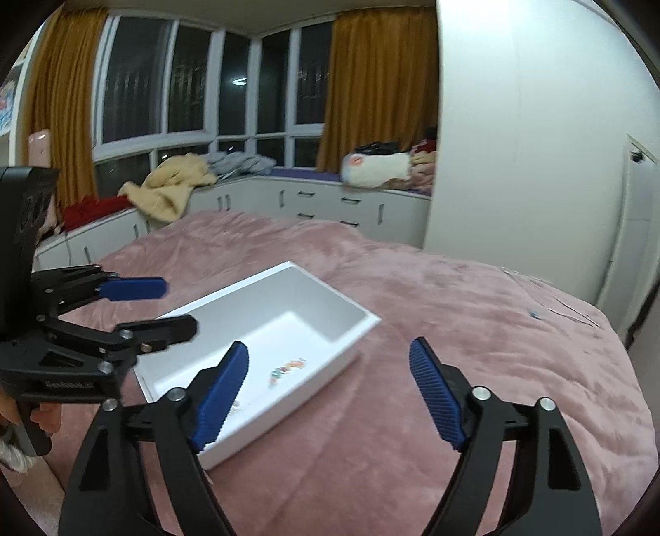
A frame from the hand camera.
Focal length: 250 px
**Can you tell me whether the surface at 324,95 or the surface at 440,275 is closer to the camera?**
The surface at 440,275

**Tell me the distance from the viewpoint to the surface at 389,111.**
173 cm

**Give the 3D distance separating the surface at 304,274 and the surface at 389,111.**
195 cm

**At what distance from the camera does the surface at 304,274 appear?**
40 cm

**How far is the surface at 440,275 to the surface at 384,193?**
105 cm

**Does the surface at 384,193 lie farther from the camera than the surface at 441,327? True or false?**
True

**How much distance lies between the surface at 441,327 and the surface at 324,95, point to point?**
237 cm

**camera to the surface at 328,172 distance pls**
213 cm

